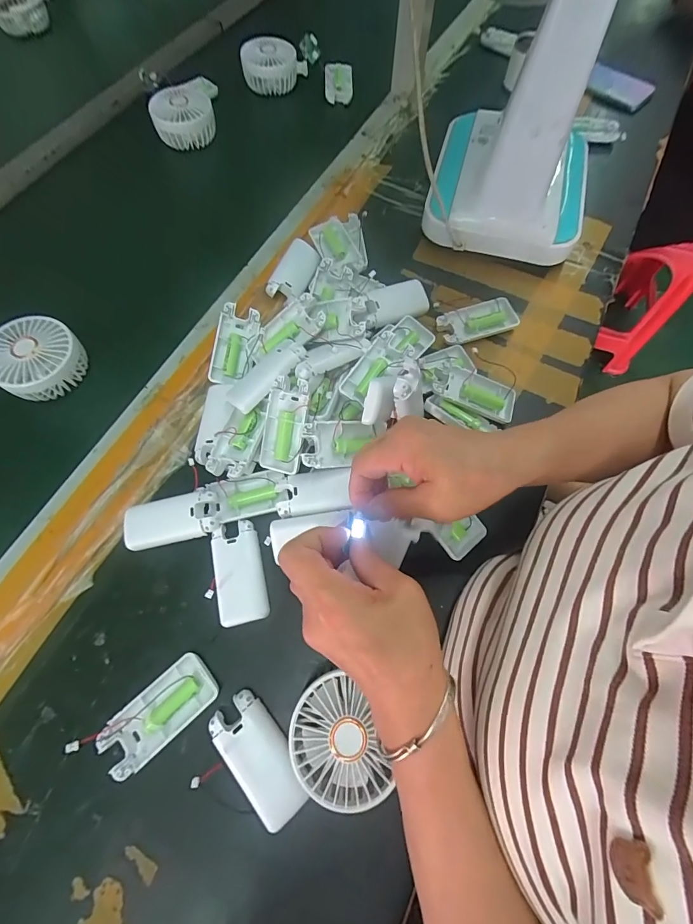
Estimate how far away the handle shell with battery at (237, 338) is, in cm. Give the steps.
Endpoints: (233, 302), (216, 384)
True size ~ 9.5 cm
Size in pixels = sqrt((233 - 216)**2 + (384 - 302)**2) = 84 px
Focal length ~ 380 px
Depth = focal length * true size / size in pixels = 380 * 9.5 / 84 = 43.0 cm
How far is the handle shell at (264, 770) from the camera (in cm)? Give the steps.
Endpoints: (217, 710), (288, 822)
True size ~ 10.6 cm
Size in pixels = sqrt((288 - 217)**2 + (822 - 710)**2) = 133 px
Depth = focal length * true size / size in pixels = 380 * 10.6 / 133 = 30.3 cm
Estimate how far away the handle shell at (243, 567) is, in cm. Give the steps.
Endpoints: (238, 521), (255, 621)
True size ~ 9.5 cm
Size in pixels = sqrt((255 - 238)**2 + (621 - 521)**2) = 101 px
Depth = focal length * true size / size in pixels = 380 * 9.5 / 101 = 35.7 cm
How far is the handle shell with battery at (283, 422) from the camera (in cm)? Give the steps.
Endpoints: (302, 382), (287, 474)
True size ~ 9.2 cm
Size in pixels = sqrt((302 - 287)**2 + (474 - 382)**2) = 93 px
Depth = focal length * true size / size in pixels = 380 * 9.2 / 93 = 37.6 cm
